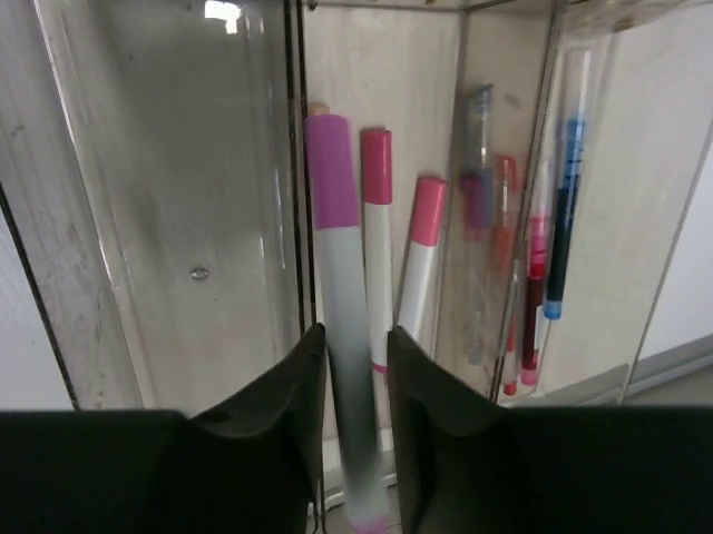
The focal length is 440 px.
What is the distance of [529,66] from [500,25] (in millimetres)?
23

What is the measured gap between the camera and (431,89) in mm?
189

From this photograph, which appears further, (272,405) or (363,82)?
(363,82)

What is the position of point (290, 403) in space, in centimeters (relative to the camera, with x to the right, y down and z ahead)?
(-1.4, 2.5, 8.2)

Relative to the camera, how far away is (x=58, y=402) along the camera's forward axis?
0.202m

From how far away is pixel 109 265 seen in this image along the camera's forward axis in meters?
0.183

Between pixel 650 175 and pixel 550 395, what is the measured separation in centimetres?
15.4

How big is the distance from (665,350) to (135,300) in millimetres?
345

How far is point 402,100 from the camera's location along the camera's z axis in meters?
0.188

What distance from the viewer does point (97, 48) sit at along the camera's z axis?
152mm

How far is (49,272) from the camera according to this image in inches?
6.99

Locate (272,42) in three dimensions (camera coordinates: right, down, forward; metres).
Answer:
(-0.035, -0.088, 0.166)

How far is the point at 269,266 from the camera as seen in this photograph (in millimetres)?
203

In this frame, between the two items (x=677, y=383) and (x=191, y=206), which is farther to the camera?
(x=677, y=383)

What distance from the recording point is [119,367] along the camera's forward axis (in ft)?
0.668

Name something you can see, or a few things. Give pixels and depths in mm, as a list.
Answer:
- purple-capped pen (337, 256): 117 mm

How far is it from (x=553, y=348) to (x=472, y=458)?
0.259 metres

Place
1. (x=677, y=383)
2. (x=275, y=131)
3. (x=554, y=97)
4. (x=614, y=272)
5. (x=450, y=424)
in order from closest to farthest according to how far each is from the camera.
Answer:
(x=450, y=424)
(x=275, y=131)
(x=554, y=97)
(x=614, y=272)
(x=677, y=383)
